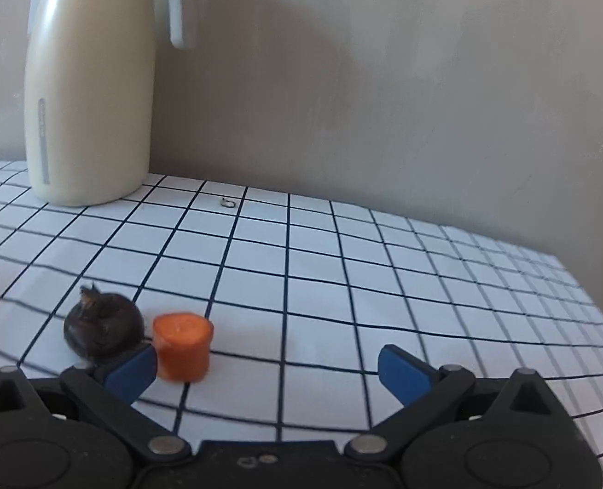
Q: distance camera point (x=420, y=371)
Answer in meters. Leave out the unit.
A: 0.101
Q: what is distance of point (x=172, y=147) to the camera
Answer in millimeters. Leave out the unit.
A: 377
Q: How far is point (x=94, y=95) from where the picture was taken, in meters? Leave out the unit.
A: 0.230
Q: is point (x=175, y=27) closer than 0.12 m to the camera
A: No.
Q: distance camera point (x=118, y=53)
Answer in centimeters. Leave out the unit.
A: 22.6
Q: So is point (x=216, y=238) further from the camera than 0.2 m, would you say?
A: Yes.
